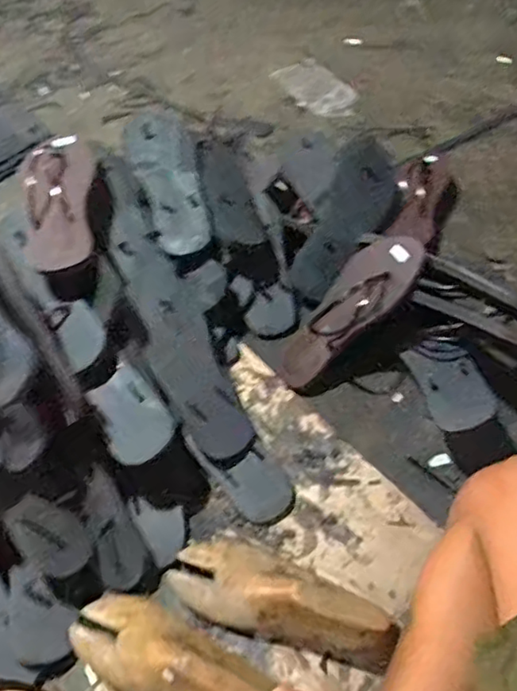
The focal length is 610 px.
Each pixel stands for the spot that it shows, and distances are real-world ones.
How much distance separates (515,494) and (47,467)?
46.4 centimetres

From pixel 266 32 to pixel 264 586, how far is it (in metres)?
1.162

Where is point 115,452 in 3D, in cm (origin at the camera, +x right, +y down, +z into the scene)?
(-15.5, 11.5, 67.3)

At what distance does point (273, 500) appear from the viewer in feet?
2.411

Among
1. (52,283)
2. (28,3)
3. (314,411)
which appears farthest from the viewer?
(28,3)

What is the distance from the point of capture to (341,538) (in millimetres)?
704

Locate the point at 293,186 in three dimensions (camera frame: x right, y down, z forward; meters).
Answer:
(0.058, -0.263, 0.995)

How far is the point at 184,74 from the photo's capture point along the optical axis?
1.334m

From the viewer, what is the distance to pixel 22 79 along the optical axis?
1.341 m

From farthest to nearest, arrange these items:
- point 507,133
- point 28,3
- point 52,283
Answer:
point 28,3
point 507,133
point 52,283

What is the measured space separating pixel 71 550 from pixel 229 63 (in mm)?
1055

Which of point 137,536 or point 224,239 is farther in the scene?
point 224,239

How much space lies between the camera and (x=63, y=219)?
0.707 metres

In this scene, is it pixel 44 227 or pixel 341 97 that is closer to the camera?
pixel 44 227

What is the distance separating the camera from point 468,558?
0.535 m

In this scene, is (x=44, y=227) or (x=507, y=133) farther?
(x=507, y=133)

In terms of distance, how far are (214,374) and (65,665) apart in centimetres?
34.4

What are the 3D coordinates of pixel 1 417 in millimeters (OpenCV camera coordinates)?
(-261, 73, 631)

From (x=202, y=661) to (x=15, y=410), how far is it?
11.87 inches

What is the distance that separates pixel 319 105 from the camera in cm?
116.3

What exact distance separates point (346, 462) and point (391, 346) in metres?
0.151

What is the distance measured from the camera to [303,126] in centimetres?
115.7

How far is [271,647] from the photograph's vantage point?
0.639m
